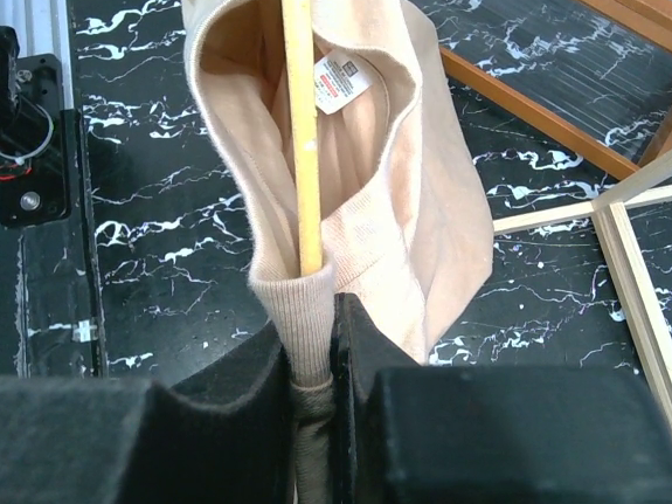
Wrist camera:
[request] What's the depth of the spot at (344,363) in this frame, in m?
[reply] It's roughly 0.109 m from the lens.
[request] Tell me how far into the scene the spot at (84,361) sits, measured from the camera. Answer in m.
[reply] The depth is 0.454 m.
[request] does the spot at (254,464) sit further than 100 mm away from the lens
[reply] No
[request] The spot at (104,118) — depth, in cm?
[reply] Maybe 51.1 cm.
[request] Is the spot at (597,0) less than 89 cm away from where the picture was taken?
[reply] Yes
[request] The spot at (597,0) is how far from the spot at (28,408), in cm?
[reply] Best guess: 64.6 cm.
